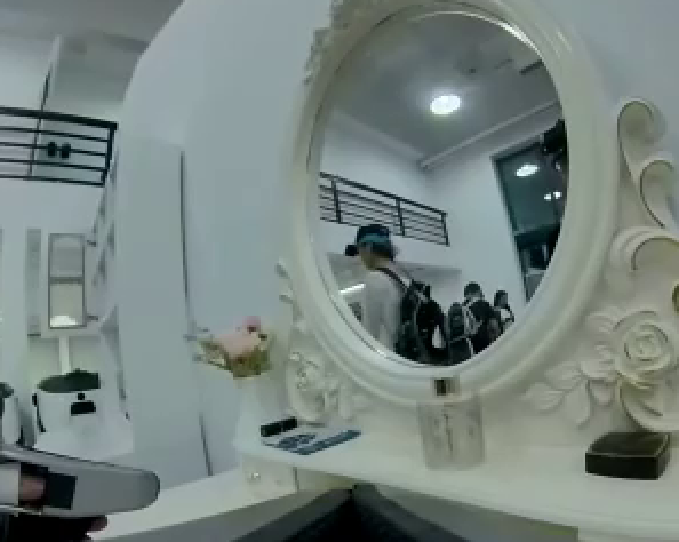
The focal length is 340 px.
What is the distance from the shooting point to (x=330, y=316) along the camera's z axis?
0.569 metres

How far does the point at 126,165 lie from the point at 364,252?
108.6 centimetres

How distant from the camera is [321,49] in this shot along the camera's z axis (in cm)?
59.0

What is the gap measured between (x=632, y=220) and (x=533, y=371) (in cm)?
17.7

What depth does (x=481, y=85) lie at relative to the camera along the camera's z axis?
423 millimetres

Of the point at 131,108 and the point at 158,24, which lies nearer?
the point at 131,108

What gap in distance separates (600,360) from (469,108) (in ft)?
1.161

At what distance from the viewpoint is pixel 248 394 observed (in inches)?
26.01

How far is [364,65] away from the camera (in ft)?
1.926

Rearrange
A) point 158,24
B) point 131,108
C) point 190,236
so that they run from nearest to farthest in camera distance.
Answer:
point 190,236 < point 131,108 < point 158,24

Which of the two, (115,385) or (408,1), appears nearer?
(408,1)

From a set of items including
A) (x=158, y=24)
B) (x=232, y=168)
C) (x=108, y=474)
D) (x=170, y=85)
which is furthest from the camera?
(x=158, y=24)

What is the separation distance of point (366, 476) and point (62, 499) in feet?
0.961

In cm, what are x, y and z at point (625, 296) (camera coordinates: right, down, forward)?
(26.1, 1.6, 26.0)

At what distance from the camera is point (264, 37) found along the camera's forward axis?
0.927m

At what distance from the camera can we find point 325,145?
0.653 m

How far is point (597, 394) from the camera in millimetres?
269

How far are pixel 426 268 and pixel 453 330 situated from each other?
0.320 ft

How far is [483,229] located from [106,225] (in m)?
1.493

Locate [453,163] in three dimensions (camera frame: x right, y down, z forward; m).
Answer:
(0.155, -0.150, 0.458)

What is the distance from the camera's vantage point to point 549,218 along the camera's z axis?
0.345 meters

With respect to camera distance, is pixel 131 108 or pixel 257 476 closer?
pixel 257 476

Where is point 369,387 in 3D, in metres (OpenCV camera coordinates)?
(0.042, 0.168, 0.477)
